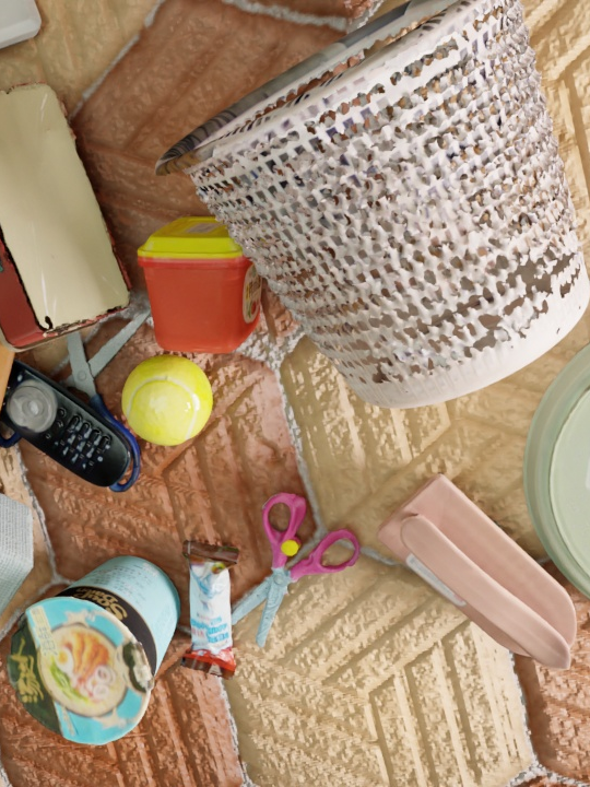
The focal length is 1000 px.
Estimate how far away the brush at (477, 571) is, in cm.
67.3
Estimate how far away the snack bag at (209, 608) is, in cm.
76.6
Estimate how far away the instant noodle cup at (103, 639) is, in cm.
74.6
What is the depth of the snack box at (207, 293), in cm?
67.8
